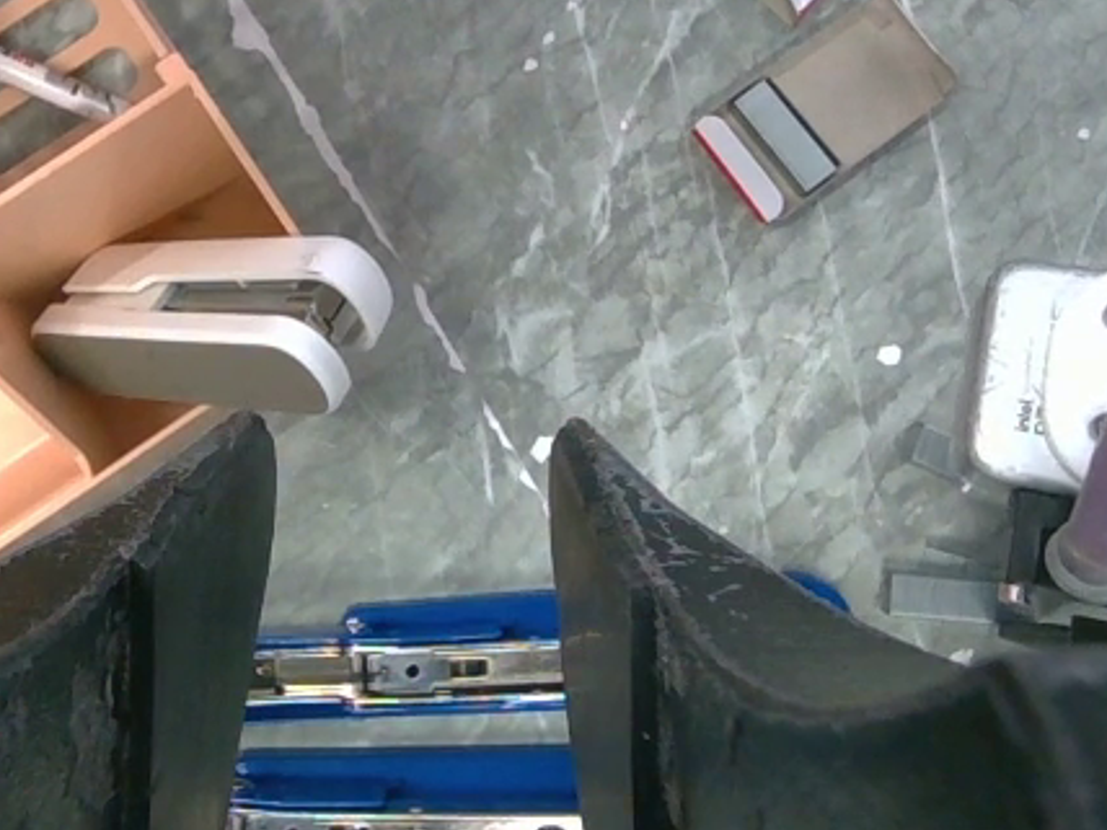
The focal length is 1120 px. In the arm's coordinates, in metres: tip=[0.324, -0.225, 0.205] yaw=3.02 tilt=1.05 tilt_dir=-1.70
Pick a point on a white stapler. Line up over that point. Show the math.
White stapler: at (187, 321)
Going straight down, the gripper lands at: (423, 464)
Gap right in the picture ≈ -0.059 m
Gap up in the picture ≈ 0.033 m
Picture right, in the arm's axes = (cos(yaw), sin(yaw)) = (cos(3.02), sin(3.02)) = (-0.993, 0.121)
Picture up, in the arm's axes = (-sin(yaw), cos(yaw)) = (-0.121, -0.993)
Move = gap right × picture right + gap up × picture up = -0.059 × (-0.993, 0.121) + 0.033 × (-0.121, -0.993) = (0.055, -0.040) m
New position = tip + move = (0.324, -0.225) + (0.055, -0.040) = (0.379, -0.265) m
Length of the move = √(0.055² + (-0.040)²) = 0.068 m
Lined up before moving (within 0.02 m)? 0.068 ≥ 0.02, so no
